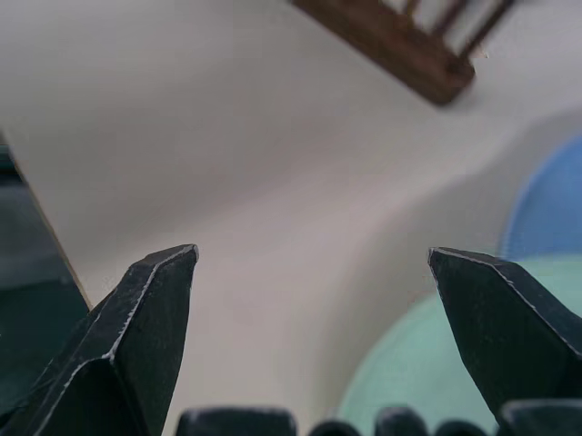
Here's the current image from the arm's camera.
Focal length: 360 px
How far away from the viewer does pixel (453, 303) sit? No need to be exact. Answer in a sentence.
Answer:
The z-distance from the camera to pixel (453, 303) is 4 inches.
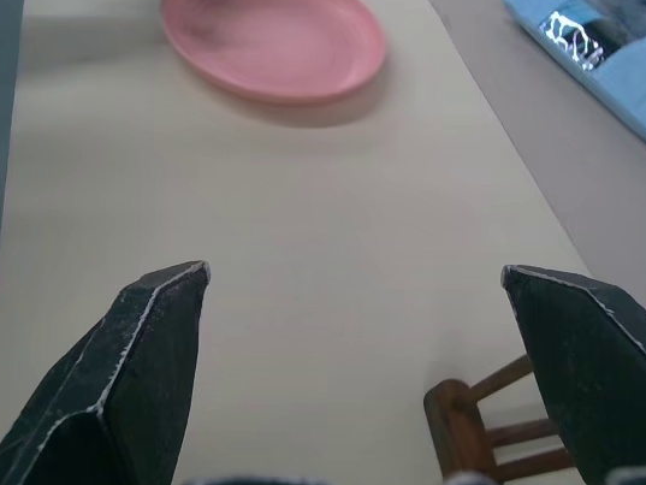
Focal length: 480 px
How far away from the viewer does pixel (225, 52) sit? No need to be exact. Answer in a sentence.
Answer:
The z-distance from the camera to pixel (225, 52) is 16 inches.
